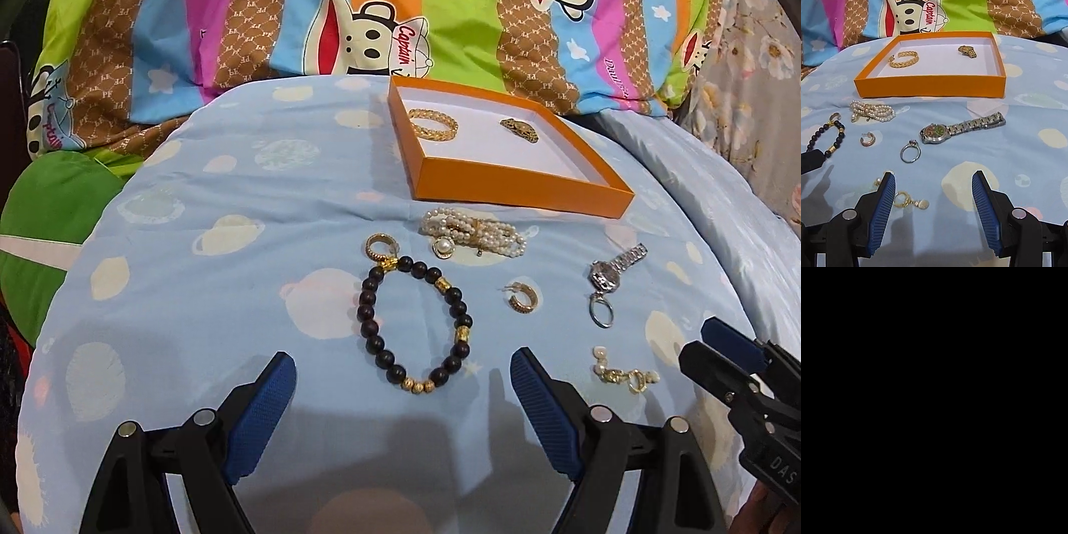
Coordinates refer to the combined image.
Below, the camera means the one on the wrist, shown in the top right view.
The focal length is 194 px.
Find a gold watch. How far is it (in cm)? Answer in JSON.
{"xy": [967, 51], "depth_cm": 33.7}
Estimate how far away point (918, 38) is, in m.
0.396
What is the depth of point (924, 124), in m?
0.218
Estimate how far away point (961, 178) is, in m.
0.163
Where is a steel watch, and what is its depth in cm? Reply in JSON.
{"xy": [961, 128], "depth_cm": 20.4}
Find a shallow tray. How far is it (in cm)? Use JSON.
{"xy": [930, 90], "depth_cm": 24.8}
